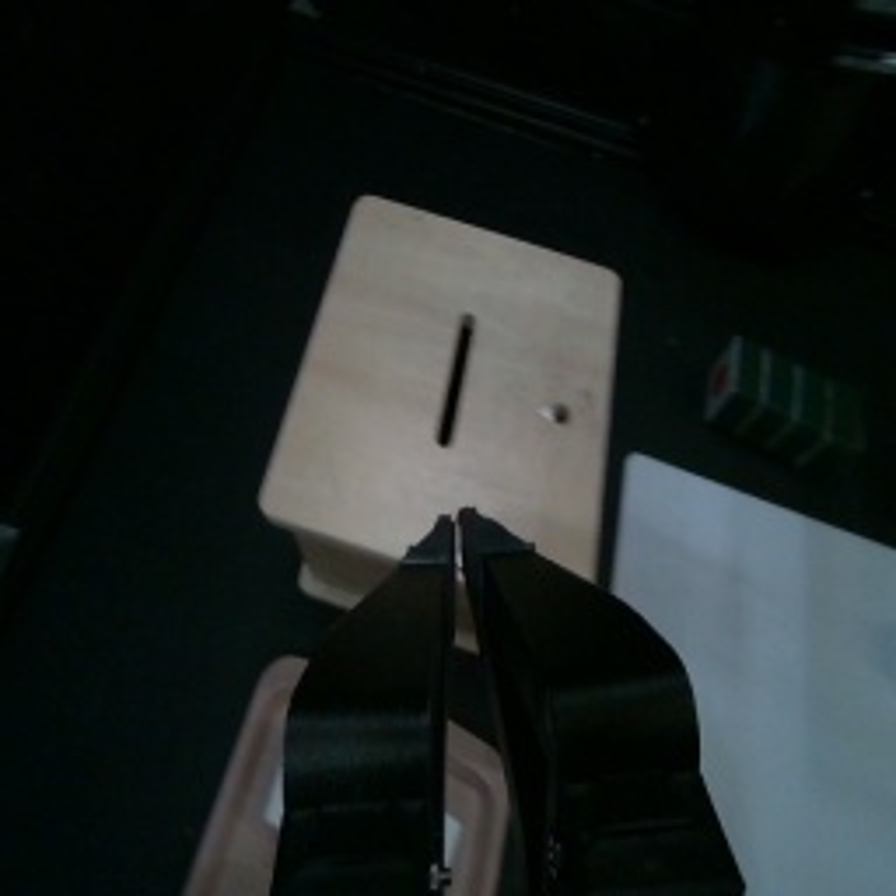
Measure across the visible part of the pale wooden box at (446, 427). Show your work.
True size: about 14.6 cm
Edges: (297, 382), (599, 474)
Size in the image = sqrt((599 - 297)^2 + (474 - 382)^2) = 316 px
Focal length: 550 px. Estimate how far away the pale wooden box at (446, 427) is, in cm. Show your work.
Distance from the camera = focal length * true size / size in the image = 550 * 14.6 / 316 = 25.4 cm
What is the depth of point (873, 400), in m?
0.415
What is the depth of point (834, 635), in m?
0.357
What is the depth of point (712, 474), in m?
0.386
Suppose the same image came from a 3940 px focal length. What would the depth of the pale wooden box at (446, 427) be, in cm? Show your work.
Distance from the camera = focal length * true size / size in the image = 3940 * 14.6 / 316 = 182.0 cm
